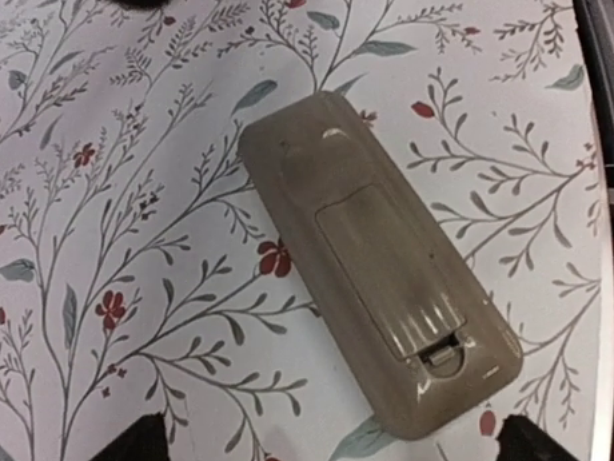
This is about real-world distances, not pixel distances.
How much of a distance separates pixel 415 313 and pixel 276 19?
181 millimetres

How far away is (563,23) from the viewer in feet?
0.652

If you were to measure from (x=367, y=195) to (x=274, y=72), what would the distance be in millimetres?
99

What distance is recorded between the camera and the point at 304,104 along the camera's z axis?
0.174m

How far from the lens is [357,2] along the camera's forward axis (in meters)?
0.228

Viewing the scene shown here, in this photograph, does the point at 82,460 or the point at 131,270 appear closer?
the point at 82,460

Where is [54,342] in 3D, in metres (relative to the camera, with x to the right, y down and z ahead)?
(-0.108, 0.048, 0.171)

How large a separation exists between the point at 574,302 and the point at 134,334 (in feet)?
0.539

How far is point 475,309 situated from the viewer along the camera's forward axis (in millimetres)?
127

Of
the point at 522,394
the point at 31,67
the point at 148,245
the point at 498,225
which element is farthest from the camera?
the point at 31,67

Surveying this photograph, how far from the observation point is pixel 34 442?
153 mm

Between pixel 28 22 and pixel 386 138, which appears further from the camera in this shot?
pixel 28 22

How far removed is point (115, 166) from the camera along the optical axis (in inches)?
8.10

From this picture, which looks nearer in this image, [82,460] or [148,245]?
[82,460]

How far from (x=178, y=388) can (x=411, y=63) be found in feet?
0.566

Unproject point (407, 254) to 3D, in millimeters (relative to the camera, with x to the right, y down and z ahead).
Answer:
(31, 7, 137)

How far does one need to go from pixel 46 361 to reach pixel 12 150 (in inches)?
5.33

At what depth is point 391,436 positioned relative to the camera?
13.5 centimetres

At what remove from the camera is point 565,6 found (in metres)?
0.205

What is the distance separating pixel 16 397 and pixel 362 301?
15.5 centimetres

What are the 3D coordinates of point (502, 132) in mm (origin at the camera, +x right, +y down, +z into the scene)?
(82, -41, 176)

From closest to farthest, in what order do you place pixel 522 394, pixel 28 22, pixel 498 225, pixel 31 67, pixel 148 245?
pixel 522 394 < pixel 498 225 < pixel 148 245 < pixel 31 67 < pixel 28 22

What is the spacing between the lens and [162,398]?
153 mm
